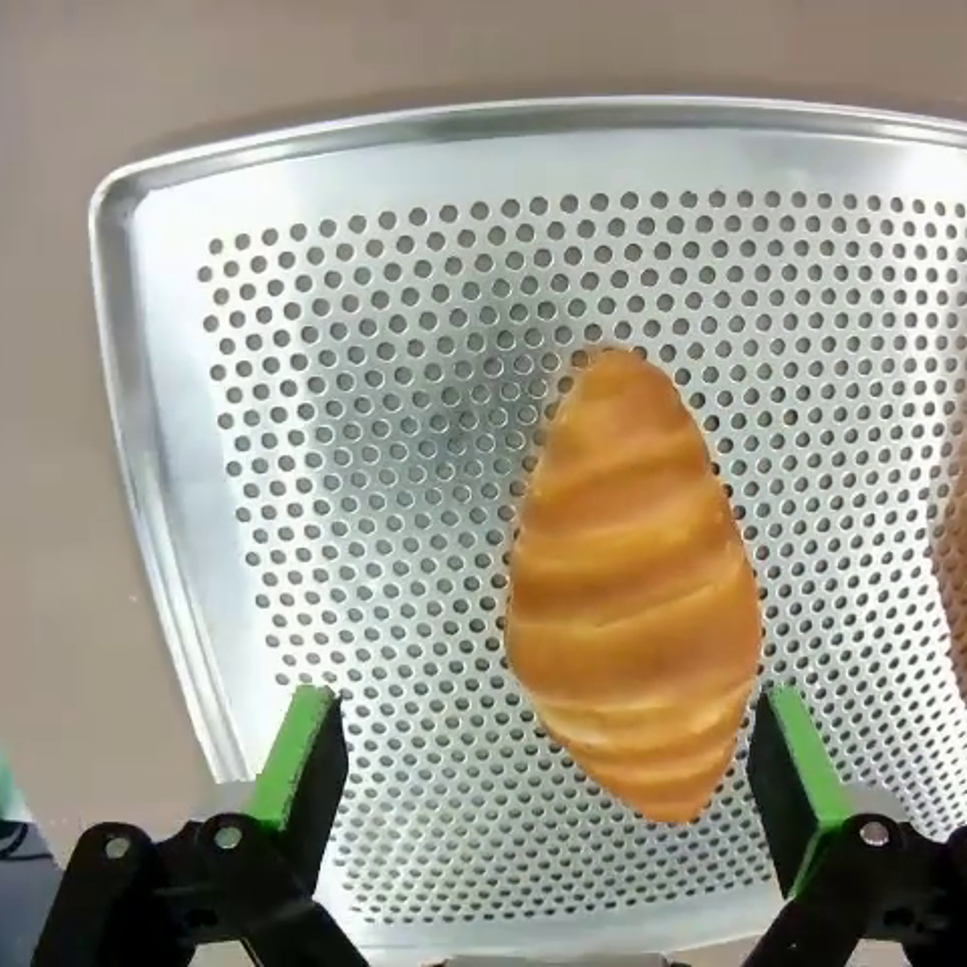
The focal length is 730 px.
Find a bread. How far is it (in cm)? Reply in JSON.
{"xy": [633, 615], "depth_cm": 17.2}
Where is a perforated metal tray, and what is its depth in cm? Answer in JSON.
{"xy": [351, 311], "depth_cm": 18.8}
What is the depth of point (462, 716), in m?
0.23
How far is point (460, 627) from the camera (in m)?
0.22
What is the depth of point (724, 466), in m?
0.21
